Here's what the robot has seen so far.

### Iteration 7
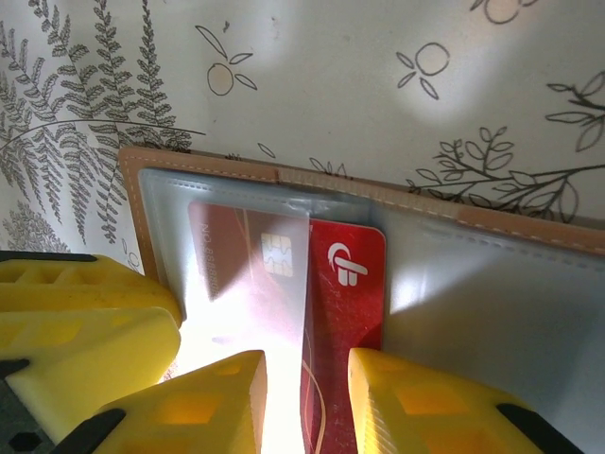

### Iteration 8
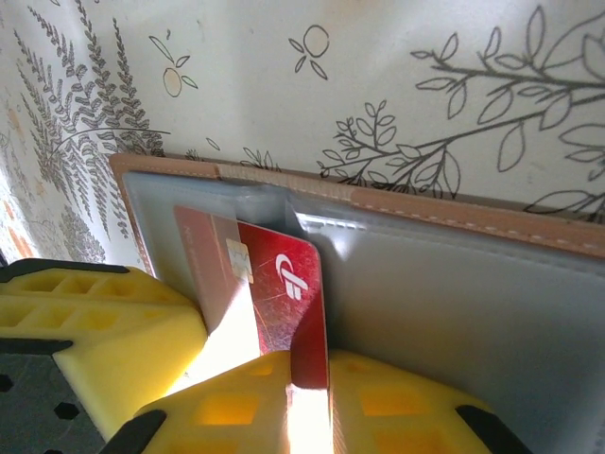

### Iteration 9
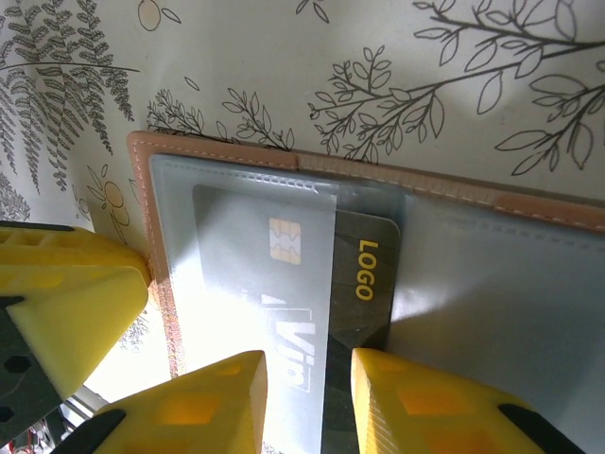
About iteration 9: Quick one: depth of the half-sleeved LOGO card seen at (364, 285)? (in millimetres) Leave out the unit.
87

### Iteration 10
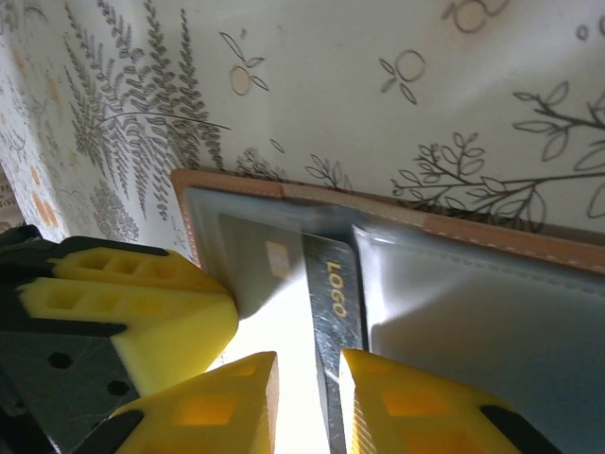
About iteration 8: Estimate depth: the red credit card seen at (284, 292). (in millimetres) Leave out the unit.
86
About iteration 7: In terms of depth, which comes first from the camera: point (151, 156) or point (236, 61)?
point (236, 61)
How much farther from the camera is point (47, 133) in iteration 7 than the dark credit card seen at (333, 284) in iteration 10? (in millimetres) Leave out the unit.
49
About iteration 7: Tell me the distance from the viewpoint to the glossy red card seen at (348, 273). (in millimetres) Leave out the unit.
90
